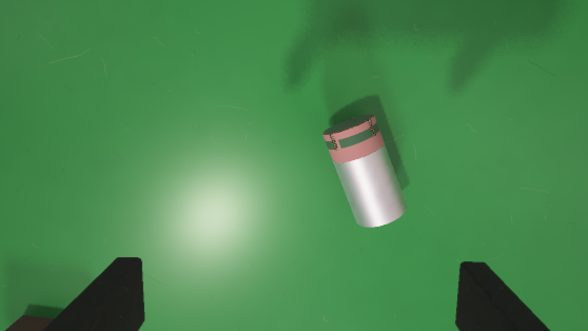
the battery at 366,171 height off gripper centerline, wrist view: up by 0.3 inches
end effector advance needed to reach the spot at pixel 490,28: 5.3 inches
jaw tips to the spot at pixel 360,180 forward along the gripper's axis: 4.1 inches
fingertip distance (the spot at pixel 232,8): 6.9 inches
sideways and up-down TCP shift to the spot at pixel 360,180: right by 1.3 inches; up by 0.1 inches
